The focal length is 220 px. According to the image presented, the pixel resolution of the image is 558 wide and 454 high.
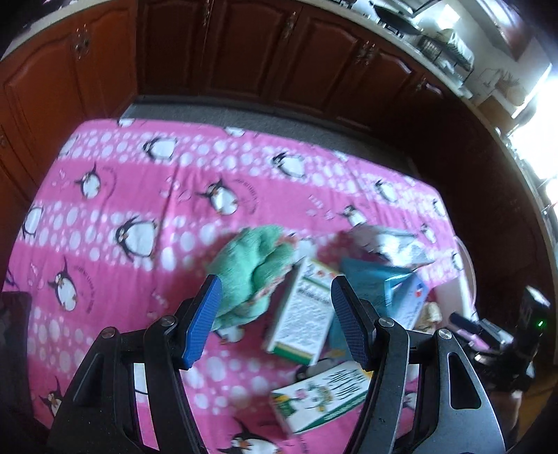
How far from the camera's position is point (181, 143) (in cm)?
27.6

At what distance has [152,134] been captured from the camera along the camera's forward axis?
26.8 cm

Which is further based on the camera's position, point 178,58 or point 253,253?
point 178,58

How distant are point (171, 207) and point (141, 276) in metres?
0.09

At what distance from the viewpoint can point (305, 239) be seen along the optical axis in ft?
0.87

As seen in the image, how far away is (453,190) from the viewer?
106.0 centimetres

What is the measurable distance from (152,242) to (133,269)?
3.7cm

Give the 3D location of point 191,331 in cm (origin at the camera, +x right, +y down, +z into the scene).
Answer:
(-3.3, 4.0, 7.2)

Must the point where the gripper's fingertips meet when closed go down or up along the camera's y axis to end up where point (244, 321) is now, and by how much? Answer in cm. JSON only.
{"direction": "down", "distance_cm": 4.8}

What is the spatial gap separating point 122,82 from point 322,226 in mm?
1184

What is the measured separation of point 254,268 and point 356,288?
0.11 meters

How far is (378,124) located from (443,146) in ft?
1.71

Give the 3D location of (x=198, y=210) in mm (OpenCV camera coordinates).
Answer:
(-91, -21, 240)

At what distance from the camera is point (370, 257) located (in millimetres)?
281

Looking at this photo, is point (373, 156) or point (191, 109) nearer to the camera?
point (191, 109)

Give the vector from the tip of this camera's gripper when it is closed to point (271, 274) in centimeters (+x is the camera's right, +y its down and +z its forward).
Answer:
(-0.4, 0.7, 6.2)

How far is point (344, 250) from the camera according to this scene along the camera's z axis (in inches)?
10.80

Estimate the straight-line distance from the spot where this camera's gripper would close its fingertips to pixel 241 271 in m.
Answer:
0.06

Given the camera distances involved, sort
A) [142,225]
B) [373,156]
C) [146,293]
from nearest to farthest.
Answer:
[146,293], [142,225], [373,156]

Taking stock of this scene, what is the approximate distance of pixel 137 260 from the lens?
192 millimetres

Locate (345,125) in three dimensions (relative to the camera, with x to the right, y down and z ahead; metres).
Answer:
(0.463, -0.691, 1.272)

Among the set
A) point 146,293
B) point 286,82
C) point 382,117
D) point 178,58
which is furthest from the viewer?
point 382,117

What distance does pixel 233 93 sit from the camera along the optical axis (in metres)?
1.04

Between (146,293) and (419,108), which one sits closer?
(146,293)

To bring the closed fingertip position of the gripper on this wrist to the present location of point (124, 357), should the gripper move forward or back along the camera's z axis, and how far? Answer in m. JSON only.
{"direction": "back", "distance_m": 0.074}

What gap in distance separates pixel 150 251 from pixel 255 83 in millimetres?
1141

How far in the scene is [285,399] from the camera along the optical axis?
142 millimetres
